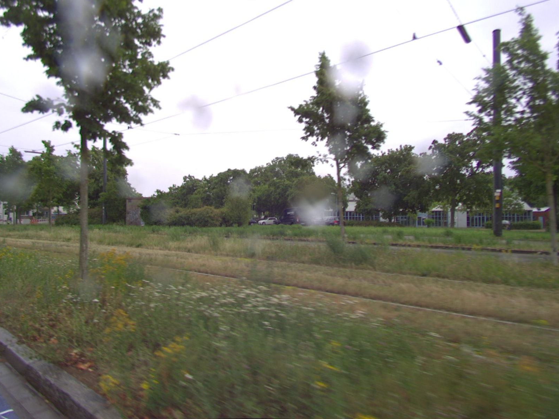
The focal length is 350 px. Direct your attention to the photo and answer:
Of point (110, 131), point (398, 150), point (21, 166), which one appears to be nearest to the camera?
point (110, 131)

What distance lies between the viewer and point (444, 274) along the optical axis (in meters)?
9.02

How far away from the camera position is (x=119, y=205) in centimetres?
3873

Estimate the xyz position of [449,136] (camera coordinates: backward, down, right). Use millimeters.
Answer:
(-35327, -6915, 16544)

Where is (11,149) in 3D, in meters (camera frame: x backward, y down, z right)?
(-28.46, -5.03, -23.10)

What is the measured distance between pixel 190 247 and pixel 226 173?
3247 cm

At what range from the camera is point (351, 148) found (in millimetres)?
13118

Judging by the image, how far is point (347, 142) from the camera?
42.5ft

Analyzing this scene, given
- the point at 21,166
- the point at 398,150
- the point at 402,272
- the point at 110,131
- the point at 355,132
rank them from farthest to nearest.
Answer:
the point at 398,150
the point at 21,166
the point at 355,132
the point at 402,272
the point at 110,131

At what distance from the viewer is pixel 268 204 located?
78871mm

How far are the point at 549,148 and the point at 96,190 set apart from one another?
48369mm

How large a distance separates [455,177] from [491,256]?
27745 mm

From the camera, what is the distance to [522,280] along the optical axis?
8.16 m

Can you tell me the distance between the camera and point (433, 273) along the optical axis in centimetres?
914

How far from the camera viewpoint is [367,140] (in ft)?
41.2

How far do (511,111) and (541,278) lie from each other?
4851 mm

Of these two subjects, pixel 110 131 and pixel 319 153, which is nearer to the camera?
pixel 110 131

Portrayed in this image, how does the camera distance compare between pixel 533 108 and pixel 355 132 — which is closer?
pixel 533 108

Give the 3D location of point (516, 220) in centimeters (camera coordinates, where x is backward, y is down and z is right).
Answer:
(-8168, 238, 5246)

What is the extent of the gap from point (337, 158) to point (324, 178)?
4552 centimetres

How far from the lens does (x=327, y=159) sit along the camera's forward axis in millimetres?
13291

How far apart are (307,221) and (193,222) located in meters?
12.8

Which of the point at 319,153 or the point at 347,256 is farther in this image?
the point at 319,153
